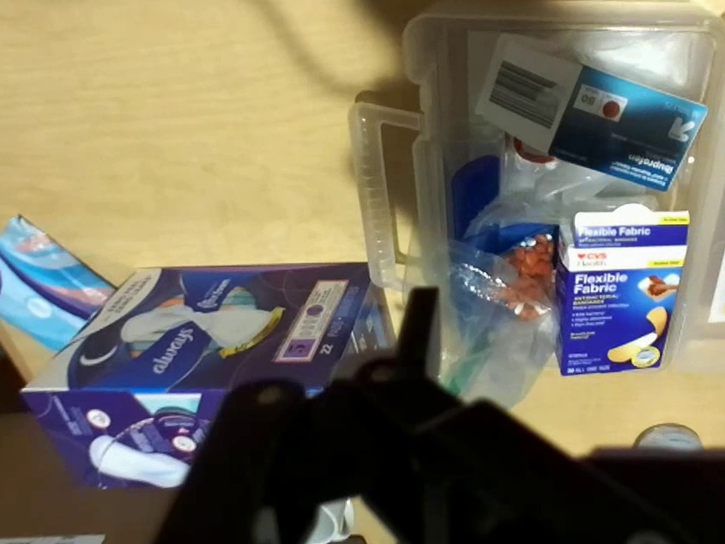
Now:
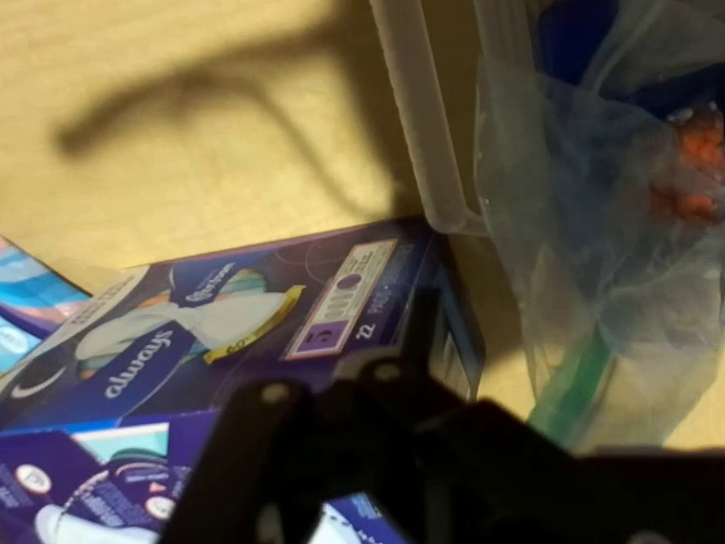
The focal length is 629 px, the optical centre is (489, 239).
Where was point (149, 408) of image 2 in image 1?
[187, 383]
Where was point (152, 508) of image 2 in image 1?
[176, 442]
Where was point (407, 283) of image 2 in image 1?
[353, 317]
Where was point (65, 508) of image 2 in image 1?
[116, 438]
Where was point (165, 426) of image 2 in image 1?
[198, 395]
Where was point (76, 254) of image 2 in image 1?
[104, 254]
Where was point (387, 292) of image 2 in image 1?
[340, 322]
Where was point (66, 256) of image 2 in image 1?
[95, 254]
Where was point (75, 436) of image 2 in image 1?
[136, 395]
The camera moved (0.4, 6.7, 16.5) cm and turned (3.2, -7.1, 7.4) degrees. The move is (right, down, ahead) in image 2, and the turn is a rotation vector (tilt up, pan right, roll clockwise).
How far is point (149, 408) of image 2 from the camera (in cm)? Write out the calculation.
Same point in image 1: (187, 383)
Lens distortion: small
Without the rotation = (187, 383) rotated by (-3.2, 7.1, -7.4) degrees = (296, 444)
Shift in x = 296 − 149 = 147 px
Pixels from centre = 296 − 489 = -193 px
Depth = (focal length × move right − pixels from centre × move ahead) / shift = (629 × 0.4 − (-193) × 16.5) / 147 = (251.6 − (-3184.5)) / 147 = 3436.1 / 147 = 23.4 cm
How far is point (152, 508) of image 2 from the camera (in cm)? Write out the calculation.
Same point in image 1: (176, 442)
Lens distortion: small
Without the rotation = (176, 442) rotated by (-3.2, 7.1, -7.4) degrees = (292, 503)
Shift in x = 292 − 152 = 140 px
Pixels from centre = 292 − 489 = -197 px
Depth = (focal length × move right − pixels from centre × move ahead) / shift = (629 × 0.4 − (-197) × 16.5) / 140 = (251.6 − (-3250.5)) / 140 = 3502.1 / 140 = 25.0 cm
